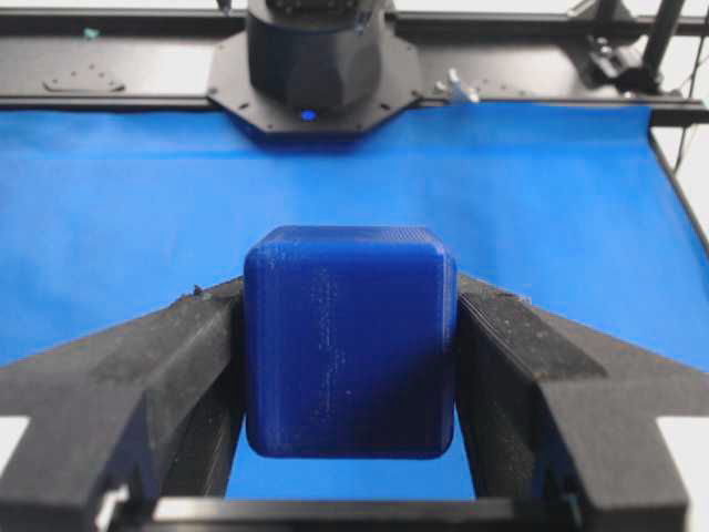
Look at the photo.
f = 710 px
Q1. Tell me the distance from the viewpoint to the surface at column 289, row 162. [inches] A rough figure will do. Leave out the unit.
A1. 24

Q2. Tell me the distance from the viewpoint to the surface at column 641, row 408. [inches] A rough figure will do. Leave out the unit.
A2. 3

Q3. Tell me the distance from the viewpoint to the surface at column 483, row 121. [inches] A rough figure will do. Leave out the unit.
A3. 26

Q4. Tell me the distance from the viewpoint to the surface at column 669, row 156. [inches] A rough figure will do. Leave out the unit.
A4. 25

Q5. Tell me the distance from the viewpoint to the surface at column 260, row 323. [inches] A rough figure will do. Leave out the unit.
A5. 5

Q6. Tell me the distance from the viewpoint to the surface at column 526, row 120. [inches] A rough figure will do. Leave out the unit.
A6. 26

